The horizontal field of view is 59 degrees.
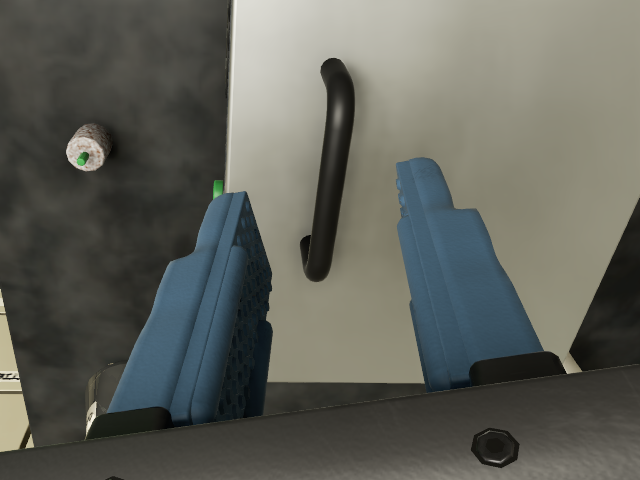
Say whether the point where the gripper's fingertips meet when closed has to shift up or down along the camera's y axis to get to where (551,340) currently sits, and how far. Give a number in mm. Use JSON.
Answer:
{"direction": "down", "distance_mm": 61}

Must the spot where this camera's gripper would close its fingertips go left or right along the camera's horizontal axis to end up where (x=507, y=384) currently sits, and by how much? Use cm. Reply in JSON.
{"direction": "right", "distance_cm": 1.9}

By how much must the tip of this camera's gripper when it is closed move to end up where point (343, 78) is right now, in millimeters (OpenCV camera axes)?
(5, -52, 44)

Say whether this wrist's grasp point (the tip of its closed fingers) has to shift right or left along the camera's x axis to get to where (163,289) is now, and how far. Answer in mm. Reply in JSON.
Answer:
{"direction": "left", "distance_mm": 35}

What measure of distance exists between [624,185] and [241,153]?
177 millimetres

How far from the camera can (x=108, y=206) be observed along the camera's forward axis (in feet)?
1.396

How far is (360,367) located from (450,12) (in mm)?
183

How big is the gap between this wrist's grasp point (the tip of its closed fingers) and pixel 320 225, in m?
0.063

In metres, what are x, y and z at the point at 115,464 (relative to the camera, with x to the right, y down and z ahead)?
(-0.024, 0.027, 0.067)

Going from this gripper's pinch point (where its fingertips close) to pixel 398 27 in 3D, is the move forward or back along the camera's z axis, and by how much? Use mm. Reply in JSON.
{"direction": "forward", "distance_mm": 61}

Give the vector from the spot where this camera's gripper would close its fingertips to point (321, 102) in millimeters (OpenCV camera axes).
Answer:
(-2, -50, 73)

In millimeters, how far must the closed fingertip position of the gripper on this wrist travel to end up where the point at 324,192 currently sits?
57

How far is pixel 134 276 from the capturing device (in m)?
0.461

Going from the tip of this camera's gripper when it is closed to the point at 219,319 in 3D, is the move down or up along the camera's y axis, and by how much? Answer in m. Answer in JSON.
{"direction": "down", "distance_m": 0.020}

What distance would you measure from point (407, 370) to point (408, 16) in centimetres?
18.6

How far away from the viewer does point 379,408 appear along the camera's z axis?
66mm

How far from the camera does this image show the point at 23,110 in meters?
0.382

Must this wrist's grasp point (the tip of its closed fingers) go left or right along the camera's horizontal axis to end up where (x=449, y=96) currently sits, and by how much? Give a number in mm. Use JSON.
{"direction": "right", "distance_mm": 50}

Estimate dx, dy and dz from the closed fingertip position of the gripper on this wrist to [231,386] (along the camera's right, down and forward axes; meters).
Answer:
(-0.020, 0.033, -0.045)

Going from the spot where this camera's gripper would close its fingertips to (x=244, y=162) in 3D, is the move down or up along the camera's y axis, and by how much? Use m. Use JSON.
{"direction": "up", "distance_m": 0.027}
